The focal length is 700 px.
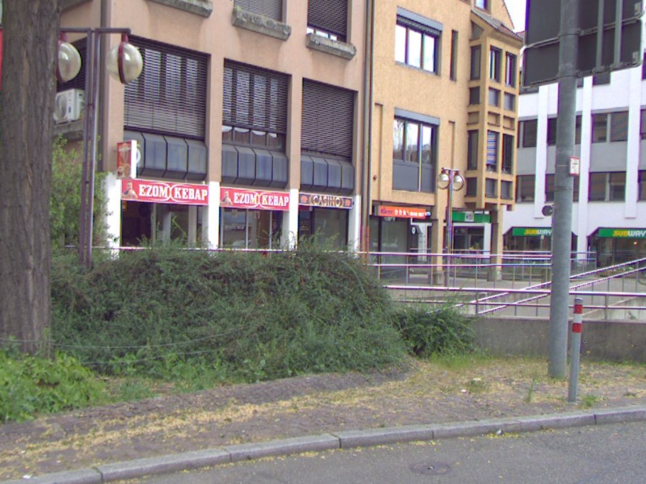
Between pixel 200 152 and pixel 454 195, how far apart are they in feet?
43.0

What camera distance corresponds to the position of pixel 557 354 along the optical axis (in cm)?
862

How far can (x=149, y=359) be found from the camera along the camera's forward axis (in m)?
7.39

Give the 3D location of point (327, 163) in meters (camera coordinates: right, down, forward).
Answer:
(0.09, -2.44, 23.04)

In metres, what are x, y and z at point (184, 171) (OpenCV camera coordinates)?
(-3.73, -1.83, 18.62)

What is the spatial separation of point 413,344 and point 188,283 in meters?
3.08

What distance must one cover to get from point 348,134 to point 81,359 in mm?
18988

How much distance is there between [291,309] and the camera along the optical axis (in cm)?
831

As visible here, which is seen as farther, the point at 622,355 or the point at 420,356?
the point at 622,355

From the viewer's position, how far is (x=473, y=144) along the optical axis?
29774 mm

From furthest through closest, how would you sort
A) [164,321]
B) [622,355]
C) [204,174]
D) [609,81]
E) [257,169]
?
[609,81] > [257,169] > [204,174] > [622,355] > [164,321]

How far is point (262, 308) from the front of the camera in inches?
324

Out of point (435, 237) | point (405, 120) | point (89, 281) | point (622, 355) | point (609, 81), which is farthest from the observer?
point (609, 81)

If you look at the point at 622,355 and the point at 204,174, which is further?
the point at 204,174

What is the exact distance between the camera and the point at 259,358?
25.0ft

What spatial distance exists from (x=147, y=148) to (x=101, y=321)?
999 centimetres

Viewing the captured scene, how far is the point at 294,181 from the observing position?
71.5 feet

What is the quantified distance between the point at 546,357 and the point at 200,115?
40.1ft

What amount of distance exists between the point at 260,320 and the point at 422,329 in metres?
2.51

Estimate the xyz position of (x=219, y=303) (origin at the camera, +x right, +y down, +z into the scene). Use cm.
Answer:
(-126, 72, 850)

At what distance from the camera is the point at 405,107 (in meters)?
26.2

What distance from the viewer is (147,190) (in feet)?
57.7

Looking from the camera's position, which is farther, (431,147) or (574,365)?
(431,147)
